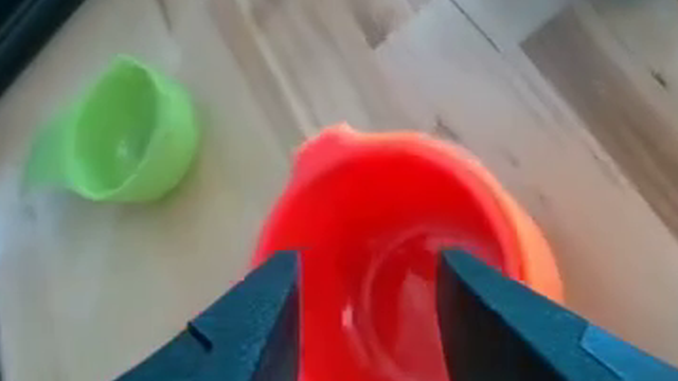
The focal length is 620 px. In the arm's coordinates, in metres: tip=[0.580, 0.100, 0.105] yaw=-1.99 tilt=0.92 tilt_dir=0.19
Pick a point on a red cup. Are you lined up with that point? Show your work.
Red cup: pixel (391, 298)
Spot straight below the gripper: (553, 325)
Offset right in the image ≈ -0.041 m
Offset up in the image ≈ 0.009 m
Image right, in the arm's axes = (cos(yaw), sin(yaw)) = (cos(-1.99), sin(-1.99)) = (-0.407, -0.913)
Image up, in the arm's axes = (-sin(yaw), cos(yaw)) = (0.913, -0.407)
Move = offset right * image right + offset up * image up = -0.041 * (-0.407, -0.913) + 0.009 * (0.913, -0.407) = (0.025, 0.034) m
New position = tip + move = (0.580, 0.100) + (0.025, 0.034) = (0.605, 0.134) m
Distance to move = sqrt(0.025^2 + 0.034^2) = 0.042 m
Lined up (within 0.02 m)? 0.042 >= 0.02, so no
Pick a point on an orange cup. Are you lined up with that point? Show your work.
Orange cup: pixel (531, 253)
Spot straight below the gripper: (553, 325)
Offset right in the image ≈ 0.009 m (measured in the arm's xy plane; from this camera angle, the point appears left of the landing spot)
Offset up in the image ≈ 0.014 m
Image right, in the arm's axes = (cos(yaw), sin(yaw)) = (cos(-1.99), sin(-1.99)) = (-0.407, -0.913)
Image up, in the arm's axes = (-sin(yaw), cos(yaw)) = (0.913, -0.407)
Move = offset right * image right + offset up * image up = 0.009 * (-0.407, -0.913) + 0.014 * (0.913, -0.407) = (0.009, -0.014) m
New position = tip + move = (0.580, 0.100) + (0.009, -0.014) = (0.589, 0.086) m
Distance to move = sqrt(0.009^2 + (-0.014)^2) = 0.017 m
Lined up (within 0.02 m)? 0.017 < 0.02, so yes
